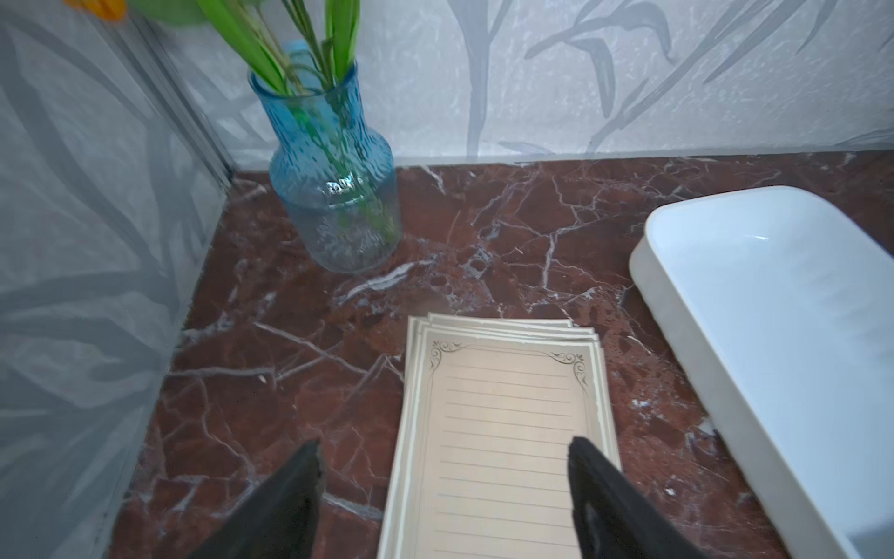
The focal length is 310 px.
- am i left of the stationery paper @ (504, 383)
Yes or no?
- Yes.
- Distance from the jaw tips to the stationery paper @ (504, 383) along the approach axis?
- ~18.0 centimetres.
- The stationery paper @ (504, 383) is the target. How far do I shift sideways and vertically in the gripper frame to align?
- 6.1 centimetres right, then 14.8 centimetres down.
